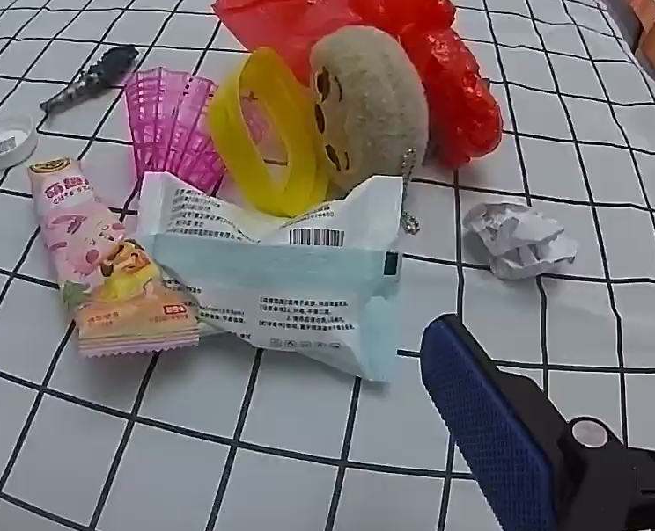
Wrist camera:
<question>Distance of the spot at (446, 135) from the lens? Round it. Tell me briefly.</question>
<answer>10 inches.</answer>
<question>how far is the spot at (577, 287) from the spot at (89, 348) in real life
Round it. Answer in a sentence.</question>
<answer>My estimate is 8 inches.</answer>
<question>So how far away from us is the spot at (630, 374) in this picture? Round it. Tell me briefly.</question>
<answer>Close to 8 inches.</answer>
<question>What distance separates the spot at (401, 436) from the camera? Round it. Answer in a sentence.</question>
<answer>Its depth is about 8 inches.</answer>
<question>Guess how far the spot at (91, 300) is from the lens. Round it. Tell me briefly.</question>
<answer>7 inches, roughly.</answer>
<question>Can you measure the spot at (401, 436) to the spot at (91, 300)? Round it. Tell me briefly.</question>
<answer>Best guess: 5 inches.</answer>
